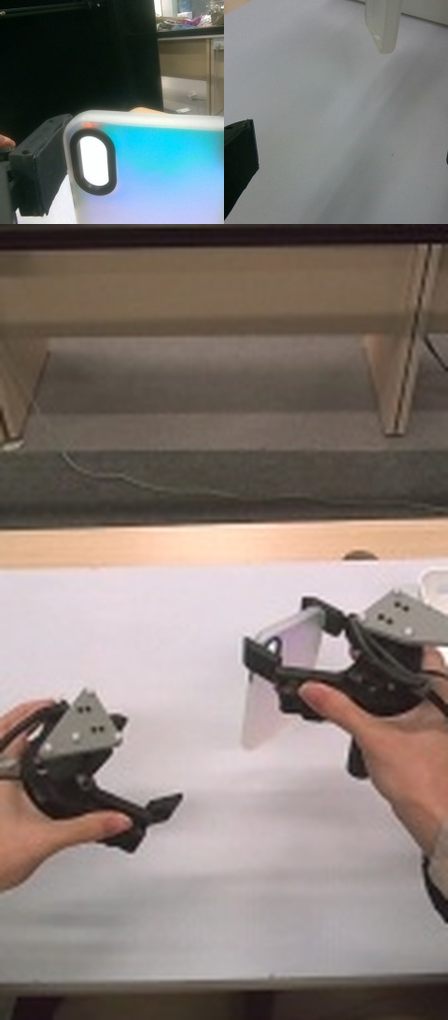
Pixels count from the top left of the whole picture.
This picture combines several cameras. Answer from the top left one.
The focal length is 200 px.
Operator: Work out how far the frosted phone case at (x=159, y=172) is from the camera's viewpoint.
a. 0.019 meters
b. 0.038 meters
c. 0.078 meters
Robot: c
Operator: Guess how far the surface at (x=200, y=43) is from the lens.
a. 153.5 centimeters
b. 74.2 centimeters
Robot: a
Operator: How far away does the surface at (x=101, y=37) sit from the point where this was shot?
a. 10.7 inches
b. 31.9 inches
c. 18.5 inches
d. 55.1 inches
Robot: d
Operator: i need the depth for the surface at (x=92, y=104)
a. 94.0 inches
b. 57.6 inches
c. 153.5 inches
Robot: b
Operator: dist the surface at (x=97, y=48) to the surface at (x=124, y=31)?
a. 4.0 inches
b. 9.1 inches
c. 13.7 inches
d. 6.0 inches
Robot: b
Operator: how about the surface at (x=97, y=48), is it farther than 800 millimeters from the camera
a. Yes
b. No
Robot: a
